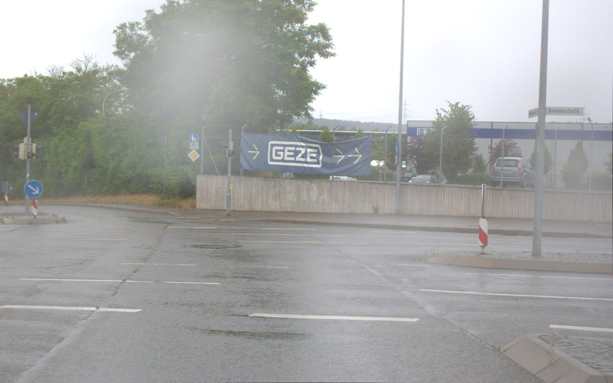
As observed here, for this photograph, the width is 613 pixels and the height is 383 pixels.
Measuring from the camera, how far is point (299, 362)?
8.84 m

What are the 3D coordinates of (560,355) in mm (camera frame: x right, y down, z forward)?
(1920, 1250, 8218)

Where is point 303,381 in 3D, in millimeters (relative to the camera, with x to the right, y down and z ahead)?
(-11, 1424, 8072)

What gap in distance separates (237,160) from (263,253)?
27.7 m

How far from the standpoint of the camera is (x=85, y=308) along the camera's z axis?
12.5 meters

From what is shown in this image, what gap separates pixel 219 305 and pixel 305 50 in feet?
119

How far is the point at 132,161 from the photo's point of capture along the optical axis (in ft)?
229

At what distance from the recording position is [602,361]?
27.4 ft

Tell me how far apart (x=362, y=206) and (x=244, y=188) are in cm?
638

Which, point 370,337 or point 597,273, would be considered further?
point 597,273

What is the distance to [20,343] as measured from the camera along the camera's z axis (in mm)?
9864

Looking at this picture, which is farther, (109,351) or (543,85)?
(543,85)

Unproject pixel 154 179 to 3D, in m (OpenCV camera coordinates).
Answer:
(-8.58, -0.48, 62.40)

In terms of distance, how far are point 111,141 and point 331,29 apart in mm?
30226

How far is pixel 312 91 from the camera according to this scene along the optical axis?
49.3m

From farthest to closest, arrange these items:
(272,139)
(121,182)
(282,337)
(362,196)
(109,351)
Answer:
(121,182) > (272,139) > (362,196) > (282,337) > (109,351)

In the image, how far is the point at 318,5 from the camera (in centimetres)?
5050

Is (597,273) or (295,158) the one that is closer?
(597,273)

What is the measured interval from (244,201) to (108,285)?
99.4 ft

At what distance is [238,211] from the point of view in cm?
4138

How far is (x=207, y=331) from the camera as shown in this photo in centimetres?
1064

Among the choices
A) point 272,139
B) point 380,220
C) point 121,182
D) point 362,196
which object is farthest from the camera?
point 121,182

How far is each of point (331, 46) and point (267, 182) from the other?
29.3ft
